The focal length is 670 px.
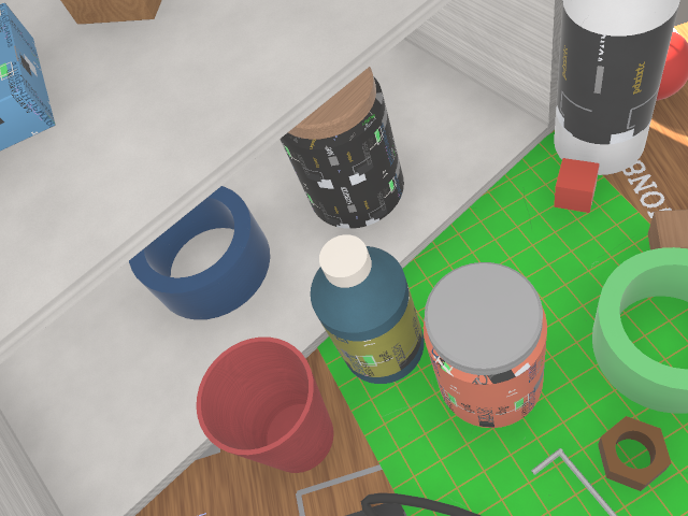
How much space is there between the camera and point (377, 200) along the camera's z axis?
0.54 meters

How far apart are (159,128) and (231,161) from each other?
51 mm

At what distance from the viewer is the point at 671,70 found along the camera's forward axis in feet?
1.76

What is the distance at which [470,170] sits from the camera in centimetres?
57.1

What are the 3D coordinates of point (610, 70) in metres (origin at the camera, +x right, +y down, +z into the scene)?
(0.184, -0.130, 0.454)

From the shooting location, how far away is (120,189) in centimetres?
35.5

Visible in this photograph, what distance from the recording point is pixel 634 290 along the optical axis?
47.1 cm

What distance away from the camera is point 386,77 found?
2.128ft

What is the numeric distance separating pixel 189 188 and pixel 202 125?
0.138 feet

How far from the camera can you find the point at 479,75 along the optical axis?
1.987 feet

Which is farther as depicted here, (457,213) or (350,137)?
(457,213)

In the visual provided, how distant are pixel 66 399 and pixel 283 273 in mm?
198

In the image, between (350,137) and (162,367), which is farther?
(162,367)

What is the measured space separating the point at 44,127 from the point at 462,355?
10.64 inches

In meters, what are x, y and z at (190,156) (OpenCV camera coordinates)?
(-0.080, -0.053, 0.356)

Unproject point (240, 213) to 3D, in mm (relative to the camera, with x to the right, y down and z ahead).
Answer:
(-83, -36, 541)

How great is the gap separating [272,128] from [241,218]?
0.19 meters

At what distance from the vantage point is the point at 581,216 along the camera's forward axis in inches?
21.14

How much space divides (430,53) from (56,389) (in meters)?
0.45

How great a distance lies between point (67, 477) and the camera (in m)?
0.51
